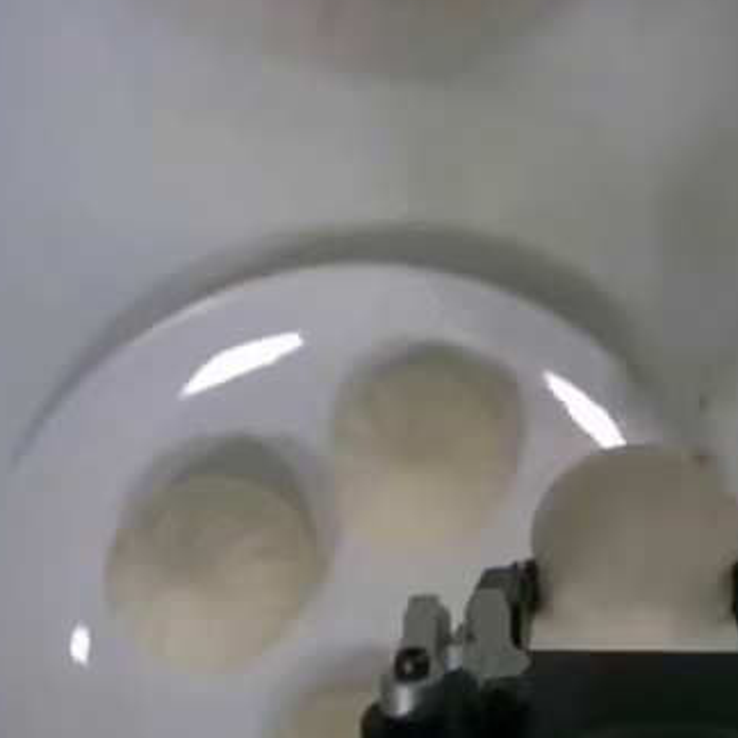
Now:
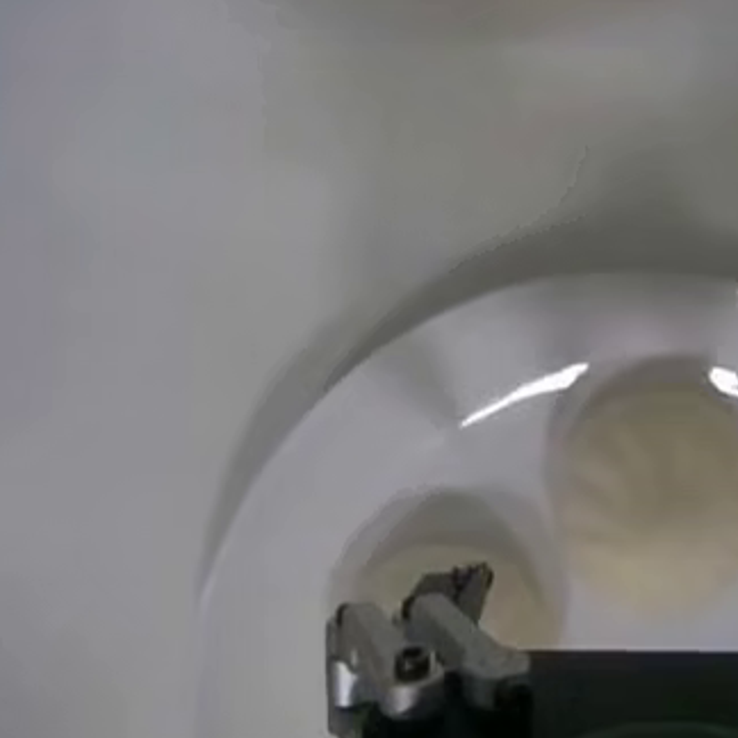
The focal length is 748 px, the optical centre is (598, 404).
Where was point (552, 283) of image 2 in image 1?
[342, 267]
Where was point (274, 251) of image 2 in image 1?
[106, 219]
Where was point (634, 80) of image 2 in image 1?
[435, 113]
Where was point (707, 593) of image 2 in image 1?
[463, 543]
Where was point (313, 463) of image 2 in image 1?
[114, 397]
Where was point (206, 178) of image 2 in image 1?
[50, 151]
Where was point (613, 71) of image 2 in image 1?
[419, 104]
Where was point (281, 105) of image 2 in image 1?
[126, 99]
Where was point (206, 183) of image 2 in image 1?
[49, 155]
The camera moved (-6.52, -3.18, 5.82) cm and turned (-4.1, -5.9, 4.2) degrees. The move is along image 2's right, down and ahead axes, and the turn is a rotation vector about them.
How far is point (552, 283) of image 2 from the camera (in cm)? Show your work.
Match in image 1: (342, 267)
Lens distortion: small
Without the rotation = (342, 267) rotated by (4.1, 5.9, -4.2) degrees = (411, 232)
Shift in x = 411 - 552 = -141 px
Pixels from centre = 411 - 598 = -187 px
Depth = (focal length * move right - pixels from centre * move ahead) / shift = (748 * (-6.52) - (-187) * 5.82) / (-141) = (-4876.96 - (-1088.34)) / (-141) = -3788.62 / (-141) = 26.9 cm
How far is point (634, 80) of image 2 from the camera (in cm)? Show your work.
Match in image 1: (435, 113)
Lens distortion: small
Without the rotation = (435, 113) rotated by (4.1, 5.9, -4.2) degrees = (488, 66)
Shift in x = 488 - 634 = -146 px
Pixels from centre = 488 - 598 = -110 px
Depth = (focal length * move right - pixels from centre * move ahead) / shift = (748 * (-6.52) - (-110) * 5.82) / (-146) = (-4876.96 - (-640.2)) / (-146) = -4236.76 / (-146) = 29.0 cm
